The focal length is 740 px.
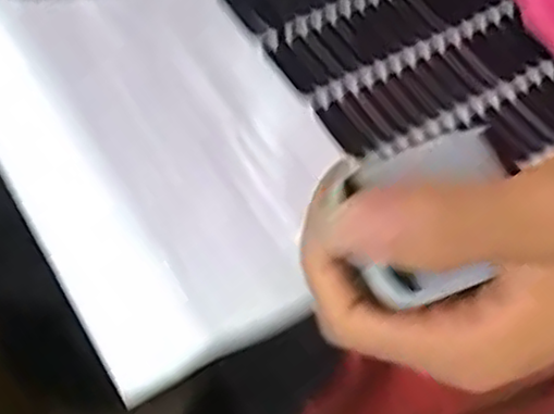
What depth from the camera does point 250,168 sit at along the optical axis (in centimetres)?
31.4

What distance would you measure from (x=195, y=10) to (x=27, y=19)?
3.53 inches

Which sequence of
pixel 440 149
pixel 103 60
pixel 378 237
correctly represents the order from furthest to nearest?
pixel 103 60 → pixel 440 149 → pixel 378 237

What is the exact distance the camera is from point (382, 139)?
1.140 ft

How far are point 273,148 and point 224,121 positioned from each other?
2.4 cm

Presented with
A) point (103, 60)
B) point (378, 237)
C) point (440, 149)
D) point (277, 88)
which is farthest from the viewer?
point (277, 88)

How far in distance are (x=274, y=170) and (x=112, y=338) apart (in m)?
0.102

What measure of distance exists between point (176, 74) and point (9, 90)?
75mm

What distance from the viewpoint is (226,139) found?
319mm

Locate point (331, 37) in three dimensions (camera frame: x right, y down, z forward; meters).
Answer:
(0.025, -0.082, 0.374)

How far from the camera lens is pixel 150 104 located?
31.3cm

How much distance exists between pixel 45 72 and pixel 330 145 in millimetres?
126

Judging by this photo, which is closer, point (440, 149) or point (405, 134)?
point (440, 149)

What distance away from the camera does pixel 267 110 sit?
34.0 cm

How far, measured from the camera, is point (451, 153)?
228 mm

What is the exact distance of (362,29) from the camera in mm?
381

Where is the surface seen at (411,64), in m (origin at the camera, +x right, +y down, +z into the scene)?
(0.064, -0.068, 0.374)

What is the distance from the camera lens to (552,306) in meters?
0.208

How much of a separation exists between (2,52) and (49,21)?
0.080 feet

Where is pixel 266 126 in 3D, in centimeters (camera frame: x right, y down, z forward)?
(-0.5, -3.5, 33.2)

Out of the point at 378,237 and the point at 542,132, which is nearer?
the point at 378,237

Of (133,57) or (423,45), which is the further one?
(423,45)

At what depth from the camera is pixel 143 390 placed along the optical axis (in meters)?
0.255
